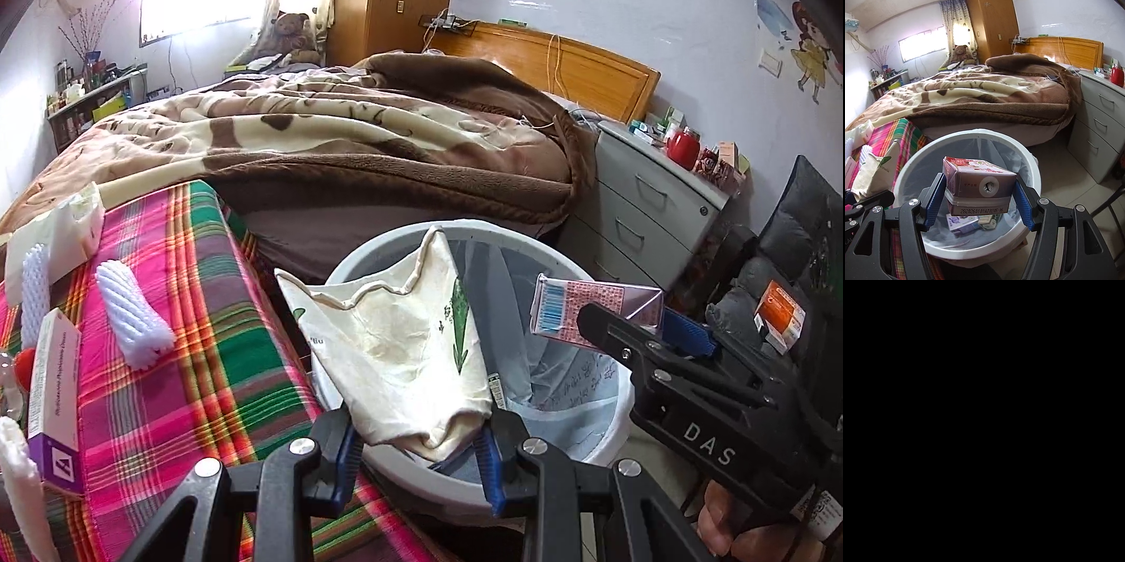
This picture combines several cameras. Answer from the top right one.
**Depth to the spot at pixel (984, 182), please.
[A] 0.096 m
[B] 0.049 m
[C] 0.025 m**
[A]

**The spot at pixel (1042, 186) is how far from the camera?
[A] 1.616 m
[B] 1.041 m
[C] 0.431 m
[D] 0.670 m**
[D]

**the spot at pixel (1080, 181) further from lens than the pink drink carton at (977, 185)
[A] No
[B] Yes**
[B]

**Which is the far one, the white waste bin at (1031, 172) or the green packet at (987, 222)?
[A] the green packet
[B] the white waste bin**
[A]

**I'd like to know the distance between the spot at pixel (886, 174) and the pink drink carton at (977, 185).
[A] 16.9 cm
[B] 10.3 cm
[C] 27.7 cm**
[B]

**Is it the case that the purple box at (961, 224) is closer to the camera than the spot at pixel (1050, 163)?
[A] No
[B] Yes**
[B]

